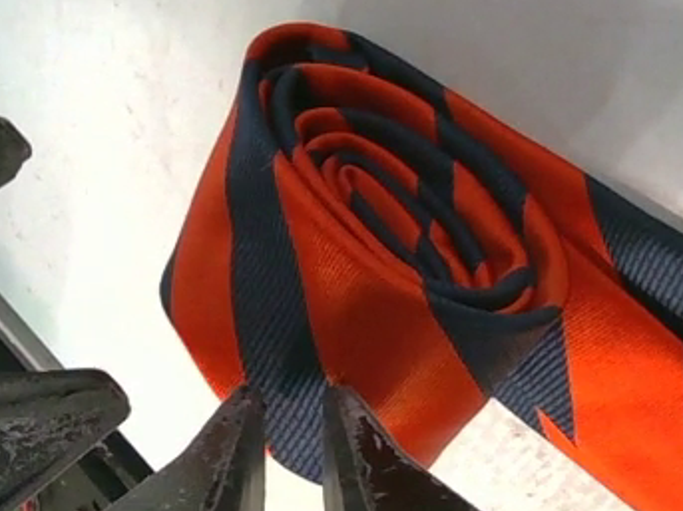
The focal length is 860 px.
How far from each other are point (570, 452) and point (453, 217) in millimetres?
61

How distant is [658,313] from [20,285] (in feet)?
0.866

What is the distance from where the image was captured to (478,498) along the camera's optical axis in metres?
0.221

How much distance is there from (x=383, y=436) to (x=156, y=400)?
0.687ft

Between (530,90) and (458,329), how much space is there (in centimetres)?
5.5

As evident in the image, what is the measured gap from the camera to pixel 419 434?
147mm

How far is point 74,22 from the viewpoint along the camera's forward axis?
0.825 ft

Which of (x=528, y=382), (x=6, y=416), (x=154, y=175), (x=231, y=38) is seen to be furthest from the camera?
(x=154, y=175)

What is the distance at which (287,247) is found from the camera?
0.144 m

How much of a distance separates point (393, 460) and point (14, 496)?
0.078 metres

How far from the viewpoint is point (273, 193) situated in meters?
0.146

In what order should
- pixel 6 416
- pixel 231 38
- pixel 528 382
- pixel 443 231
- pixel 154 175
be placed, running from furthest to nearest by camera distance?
pixel 154 175, pixel 231 38, pixel 528 382, pixel 443 231, pixel 6 416

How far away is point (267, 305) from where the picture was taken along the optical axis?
0.487 feet

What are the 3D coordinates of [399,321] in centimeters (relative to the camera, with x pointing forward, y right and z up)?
(13.7, 0.9, -1.1)

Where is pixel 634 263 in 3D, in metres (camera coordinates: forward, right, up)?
(0.162, 0.054, -0.002)

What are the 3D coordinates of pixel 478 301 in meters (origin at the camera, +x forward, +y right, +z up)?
(0.143, 0.022, -0.008)

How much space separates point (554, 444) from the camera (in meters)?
0.190

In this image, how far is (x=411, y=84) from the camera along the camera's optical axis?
0.585ft

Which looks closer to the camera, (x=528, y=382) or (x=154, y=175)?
(x=528, y=382)

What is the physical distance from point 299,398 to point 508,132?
0.067 meters

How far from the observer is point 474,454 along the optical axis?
0.711ft

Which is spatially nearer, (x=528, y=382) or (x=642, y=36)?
(x=642, y=36)

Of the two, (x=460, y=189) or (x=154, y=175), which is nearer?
(x=460, y=189)
